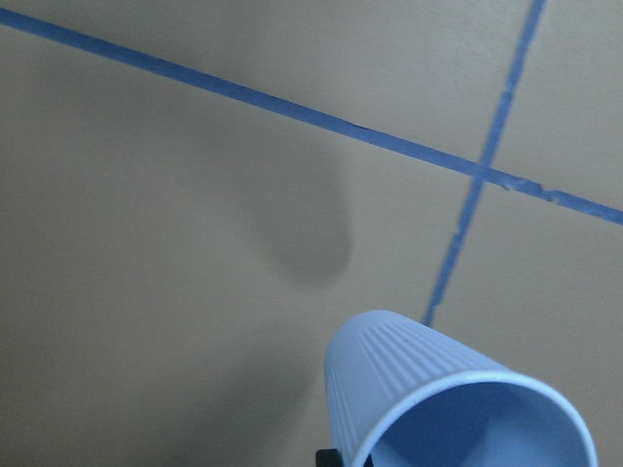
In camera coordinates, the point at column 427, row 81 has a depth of 32.5 cm.
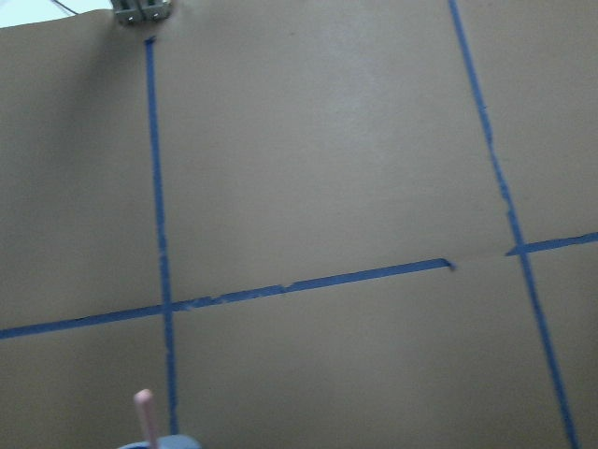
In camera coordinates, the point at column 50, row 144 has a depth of 52.3 cm.
